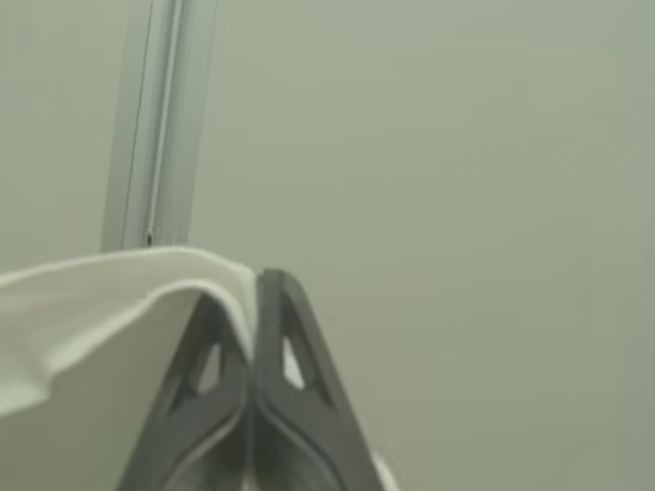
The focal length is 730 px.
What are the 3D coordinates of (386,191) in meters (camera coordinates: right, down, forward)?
(0.046, -0.045, 0.612)

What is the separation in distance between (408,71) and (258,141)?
13.8 cm

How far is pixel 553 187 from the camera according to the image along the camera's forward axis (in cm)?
61.0

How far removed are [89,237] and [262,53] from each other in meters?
0.219

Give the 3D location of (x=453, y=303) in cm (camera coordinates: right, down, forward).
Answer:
(9.8, 4.7, 60.6)

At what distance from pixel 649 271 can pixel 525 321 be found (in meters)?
0.104

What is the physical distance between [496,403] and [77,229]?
1.246 feet

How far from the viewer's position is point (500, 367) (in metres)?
0.604

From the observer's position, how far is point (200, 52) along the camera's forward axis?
2.033 feet

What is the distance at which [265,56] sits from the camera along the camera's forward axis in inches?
24.33

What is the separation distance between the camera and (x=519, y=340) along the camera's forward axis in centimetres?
60.5

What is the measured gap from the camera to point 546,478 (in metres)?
0.600

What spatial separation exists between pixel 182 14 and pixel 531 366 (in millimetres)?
416

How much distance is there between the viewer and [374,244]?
610mm

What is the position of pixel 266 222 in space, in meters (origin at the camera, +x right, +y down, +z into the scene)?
(-0.054, -0.020, 0.612)

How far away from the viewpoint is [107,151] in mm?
624

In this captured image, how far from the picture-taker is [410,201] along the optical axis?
0.611 m

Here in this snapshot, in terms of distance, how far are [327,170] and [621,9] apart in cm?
27.0
